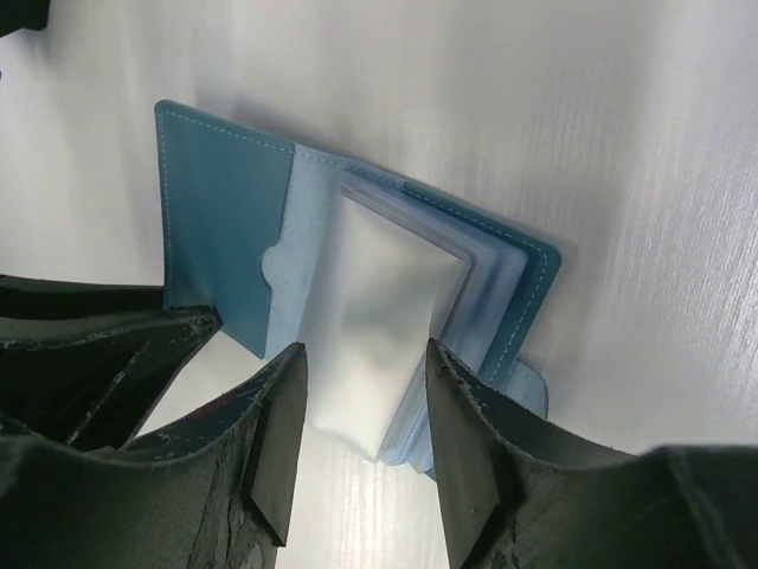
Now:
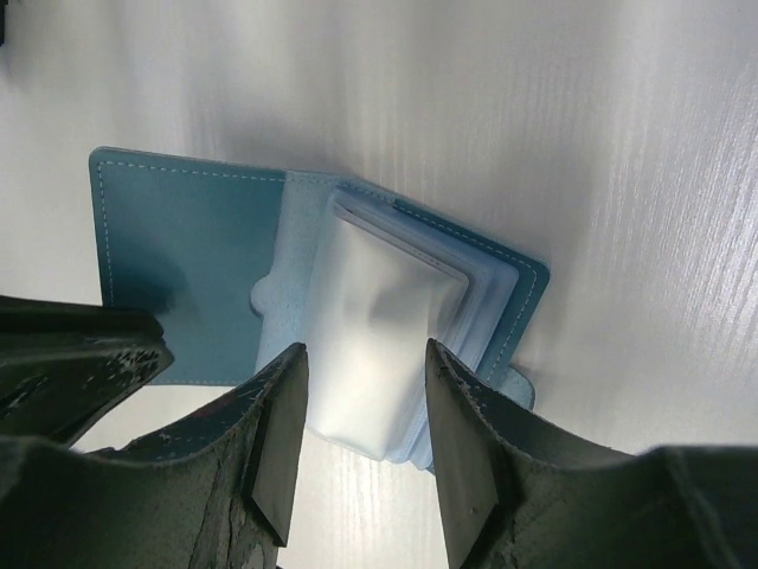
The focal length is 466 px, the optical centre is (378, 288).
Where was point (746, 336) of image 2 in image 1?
out of view
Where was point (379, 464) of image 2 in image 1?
[382, 467]
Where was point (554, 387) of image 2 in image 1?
[567, 383]
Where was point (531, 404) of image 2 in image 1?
[544, 399]
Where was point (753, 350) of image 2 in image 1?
out of view
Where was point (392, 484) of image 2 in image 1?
[396, 490]
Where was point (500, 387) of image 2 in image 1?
[507, 382]
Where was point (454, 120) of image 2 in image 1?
[464, 99]
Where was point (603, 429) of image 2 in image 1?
[619, 431]
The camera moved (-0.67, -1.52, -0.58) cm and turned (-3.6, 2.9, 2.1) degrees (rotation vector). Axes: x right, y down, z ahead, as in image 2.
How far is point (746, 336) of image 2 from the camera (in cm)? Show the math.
Match in image 1: out of view, so can't triangulate
Depth by eye ≈ 12.8 cm
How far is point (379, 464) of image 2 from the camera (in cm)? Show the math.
Match in image 1: (382, 467)
Lens distortion: small
Corrected for the turn = (382, 467) rotated by (3.6, -2.9, -2.1) degrees = (364, 434)
Shift in y = 434 − 464 = -30 px
Pixels from centre = 434 − 288 = 146 px
Depth = (focal length × move down − pixels from centre × move ahead) ÷ shift = (466 × (-1.52) − 146 × (-0.58)) ÷ (-30) = (-708.32 − (-84.68)) ÷ (-30) = -623.64 ÷ (-30) = 20.8 cm
